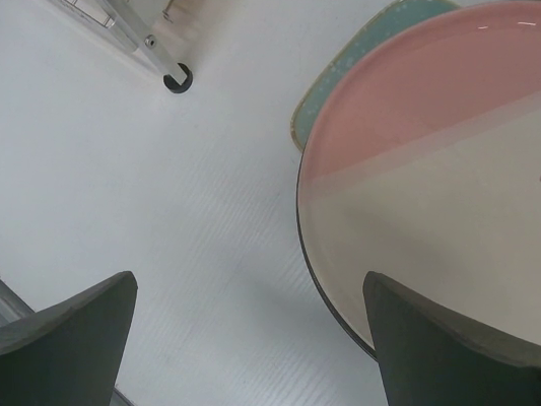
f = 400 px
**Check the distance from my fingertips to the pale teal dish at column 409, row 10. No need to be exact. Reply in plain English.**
223 mm, roughly.

